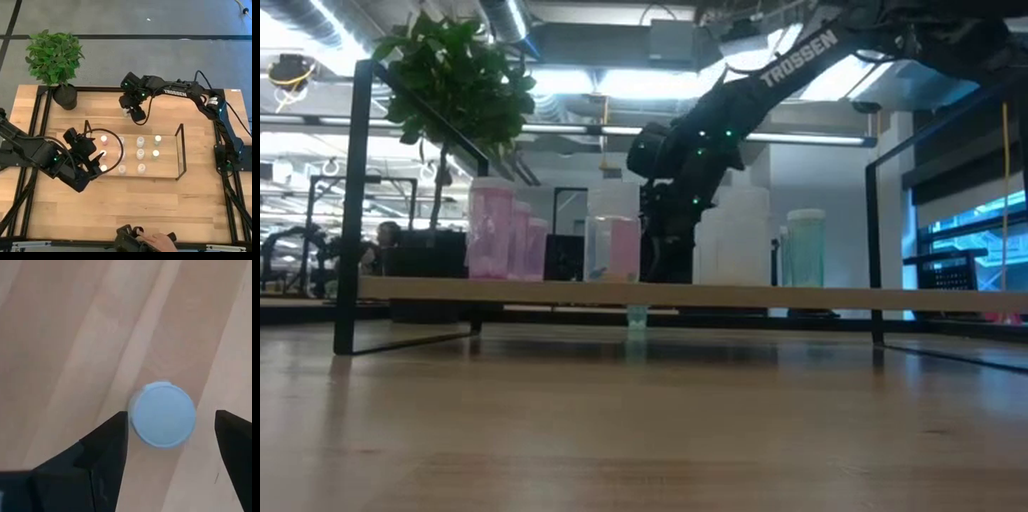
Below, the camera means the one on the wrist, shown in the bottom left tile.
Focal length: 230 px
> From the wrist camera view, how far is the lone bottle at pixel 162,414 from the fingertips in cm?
1.7 centimeters
